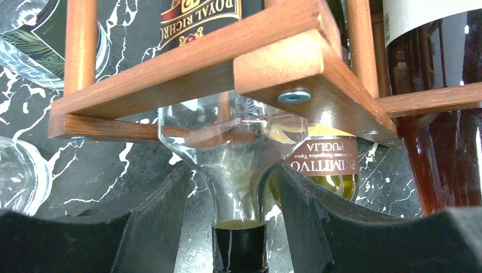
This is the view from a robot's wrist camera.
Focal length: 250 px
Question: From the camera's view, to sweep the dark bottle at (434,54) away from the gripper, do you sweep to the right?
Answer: yes

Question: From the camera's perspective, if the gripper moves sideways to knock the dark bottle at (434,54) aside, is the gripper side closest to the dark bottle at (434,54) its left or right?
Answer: right

